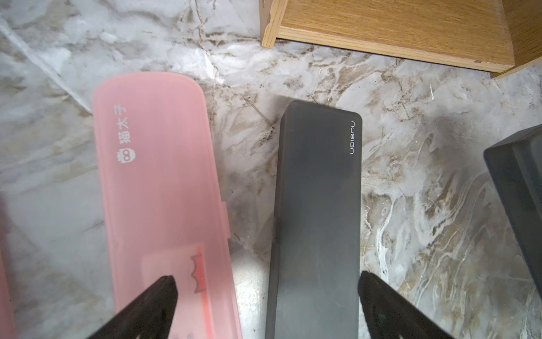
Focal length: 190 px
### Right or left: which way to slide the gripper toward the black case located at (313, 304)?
Right.

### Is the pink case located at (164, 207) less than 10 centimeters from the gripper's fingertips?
Yes.

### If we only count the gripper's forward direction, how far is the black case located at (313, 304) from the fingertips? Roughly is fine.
2 centimeters.

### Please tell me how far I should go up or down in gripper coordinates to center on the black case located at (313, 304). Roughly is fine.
5 centimeters down.

